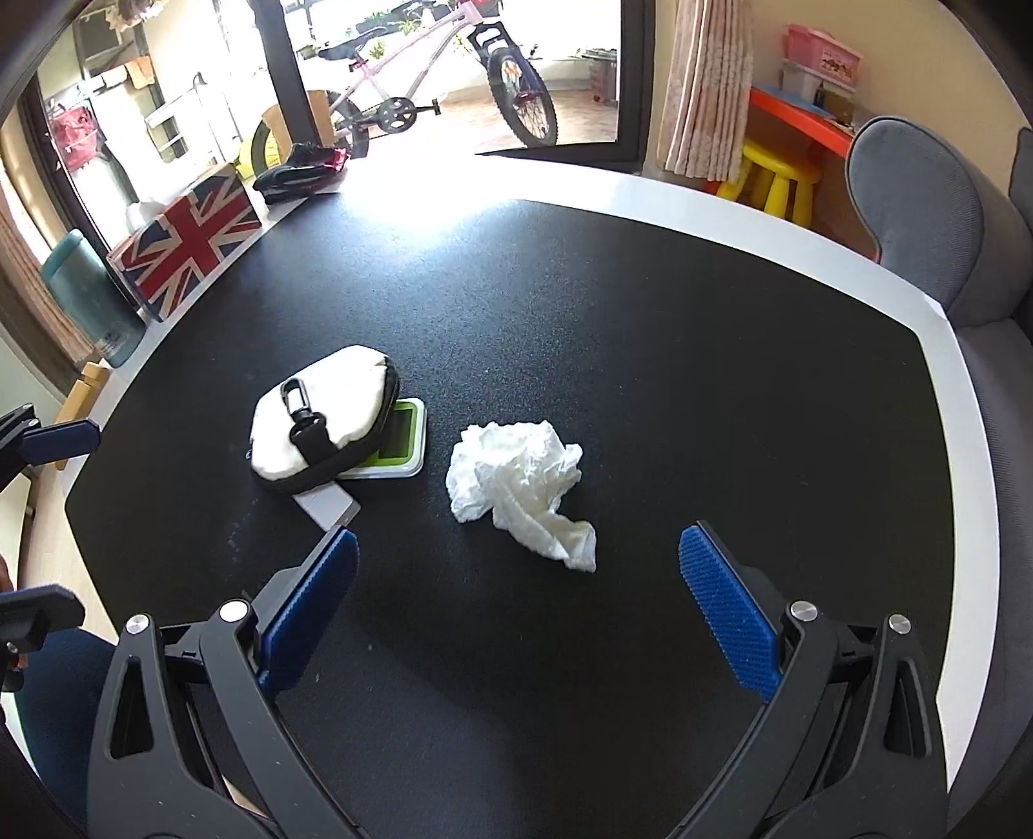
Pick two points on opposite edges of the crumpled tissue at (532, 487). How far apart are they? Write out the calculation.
True span ~ 4.2 cm
Opposite edges: (512, 536), (556, 433)
Apparent span = sqrt((556 - 512)**2 + (536 - 433)**2) = 112 px
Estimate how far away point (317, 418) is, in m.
0.15
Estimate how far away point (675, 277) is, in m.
0.23
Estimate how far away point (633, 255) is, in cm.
25.0
